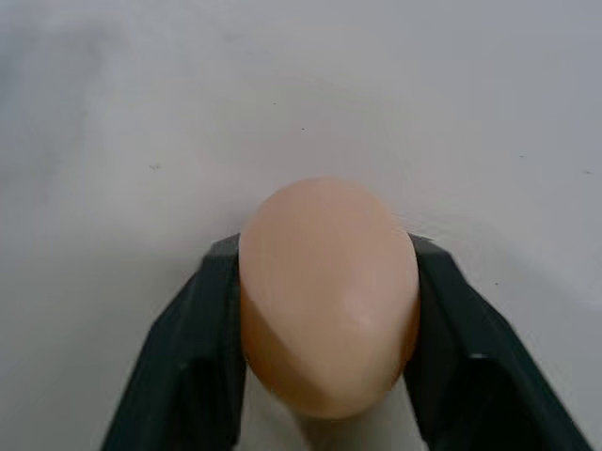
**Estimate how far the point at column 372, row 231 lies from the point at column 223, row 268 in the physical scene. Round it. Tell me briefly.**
3cm or so.

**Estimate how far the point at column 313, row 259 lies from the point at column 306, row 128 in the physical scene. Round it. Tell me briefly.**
10cm or so.

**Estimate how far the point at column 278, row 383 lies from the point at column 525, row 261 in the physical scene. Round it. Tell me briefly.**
8cm or so.

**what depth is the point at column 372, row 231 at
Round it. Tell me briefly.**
The camera is 7cm from the point at column 372, row 231.

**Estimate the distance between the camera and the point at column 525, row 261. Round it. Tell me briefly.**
I'd say 11cm.

